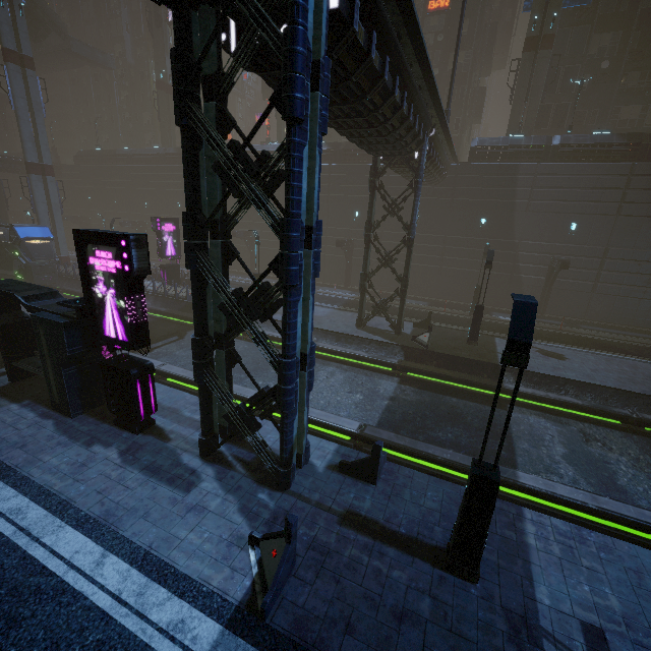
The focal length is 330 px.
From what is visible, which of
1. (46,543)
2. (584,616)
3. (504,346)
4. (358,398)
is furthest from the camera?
(504,346)

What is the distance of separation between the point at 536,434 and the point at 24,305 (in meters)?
19.3

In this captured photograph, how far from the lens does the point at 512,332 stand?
5320 mm

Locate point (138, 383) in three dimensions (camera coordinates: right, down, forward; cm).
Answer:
(-553, 173, 964)

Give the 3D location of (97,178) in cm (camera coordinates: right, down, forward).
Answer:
(-3256, -2096, 4641)

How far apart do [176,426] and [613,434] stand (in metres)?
17.2

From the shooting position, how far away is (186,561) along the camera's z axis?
21.5ft

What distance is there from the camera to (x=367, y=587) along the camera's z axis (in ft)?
20.7

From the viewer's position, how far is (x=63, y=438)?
32.0ft

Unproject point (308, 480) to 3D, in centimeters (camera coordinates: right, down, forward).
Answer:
(-45, 419, 879)

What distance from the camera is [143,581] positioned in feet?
20.3

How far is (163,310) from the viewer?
2381 cm

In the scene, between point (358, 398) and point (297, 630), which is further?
point (358, 398)

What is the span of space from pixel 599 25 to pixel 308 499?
46.7 m

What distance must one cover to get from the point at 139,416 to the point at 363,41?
11802 millimetres

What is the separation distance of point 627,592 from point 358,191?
104ft

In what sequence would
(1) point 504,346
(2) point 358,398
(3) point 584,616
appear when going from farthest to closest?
1. (1) point 504,346
2. (2) point 358,398
3. (3) point 584,616

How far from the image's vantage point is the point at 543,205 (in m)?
26.3

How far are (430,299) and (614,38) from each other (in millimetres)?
29299

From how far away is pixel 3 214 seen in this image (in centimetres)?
3806

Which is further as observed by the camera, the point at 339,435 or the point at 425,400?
the point at 425,400

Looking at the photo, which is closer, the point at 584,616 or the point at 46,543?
the point at 584,616

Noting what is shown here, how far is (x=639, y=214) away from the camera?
2414cm
